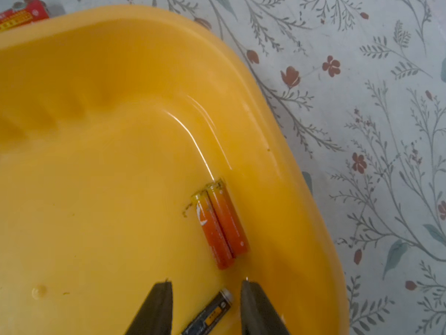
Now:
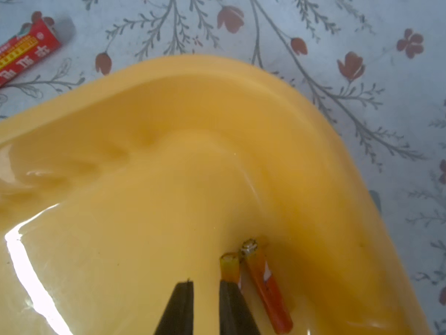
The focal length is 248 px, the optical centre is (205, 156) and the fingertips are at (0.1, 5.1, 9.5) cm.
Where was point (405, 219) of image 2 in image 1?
[329, 195]
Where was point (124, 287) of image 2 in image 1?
[83, 238]
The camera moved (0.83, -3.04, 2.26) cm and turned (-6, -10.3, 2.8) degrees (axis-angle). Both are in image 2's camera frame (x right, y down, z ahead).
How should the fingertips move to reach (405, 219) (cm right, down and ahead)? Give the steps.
In image 1: (329, 195)
Lens distortion: small
Corrected for the turn = (329, 195) rotated by (6, 10.3, -2.8) degrees = (391, 164)
Shift in y = 164 - 219 = -55 px
Pixels from centre = 164 - 156 = 8 px
Depth = (focal length * move down - pixels from centre * move ahead) / shift = (248 * (-3.04) - 8 * 2.26) / (-55) = (-753.92 - 18.08) / (-55) = -772 / (-55) = 14.0 cm
Right of the camera ~ 11.3 cm
Down from the camera ~ 3.3 cm
From the fingertips = (right, down, depth) - fingertips = (11.3, 3.3, 14.0) - (0.1, 5.1, 9.5) = (11.2, -1.8, 4.5) cm
Between the fingers? no
